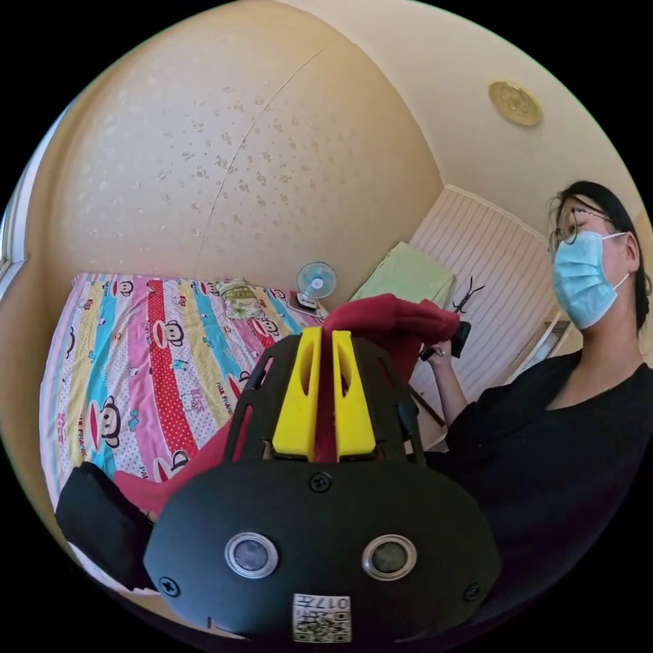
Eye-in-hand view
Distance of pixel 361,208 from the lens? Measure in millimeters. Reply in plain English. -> Measured from the camera, pixel 361,208 is 1525 mm away.
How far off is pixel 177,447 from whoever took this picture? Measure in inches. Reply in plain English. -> Pixel 177,447 sits 17 in from the camera.
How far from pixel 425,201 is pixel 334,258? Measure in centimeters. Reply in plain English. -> The real-world distance between pixel 334,258 and pixel 425,201 is approximately 153 cm.
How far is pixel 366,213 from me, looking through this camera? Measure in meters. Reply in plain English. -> Looking through the camera, pixel 366,213 is about 1.60 m away.
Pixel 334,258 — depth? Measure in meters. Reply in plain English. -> The estimated depth of pixel 334,258 from the camera is 1.79 m.
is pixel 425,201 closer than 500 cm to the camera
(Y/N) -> Y
